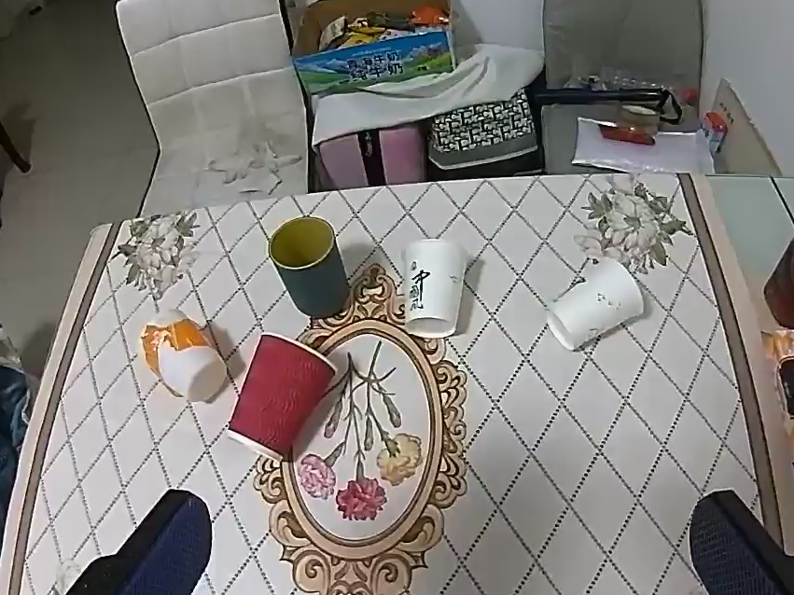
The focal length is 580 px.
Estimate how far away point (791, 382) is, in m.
0.57
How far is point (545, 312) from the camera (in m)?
0.68
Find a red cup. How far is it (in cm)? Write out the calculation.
Location: (285, 384)
Opposite edges: (260, 453), (302, 344)
Span in pixels = √((302 - 260)² + (453 - 344)²) = 117 px
Actual span ≈ 12.2 cm
Distance = focal length × actual span / span in pixels = 580 × 12.2 / 117 = 60.5 cm
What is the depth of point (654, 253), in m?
0.71
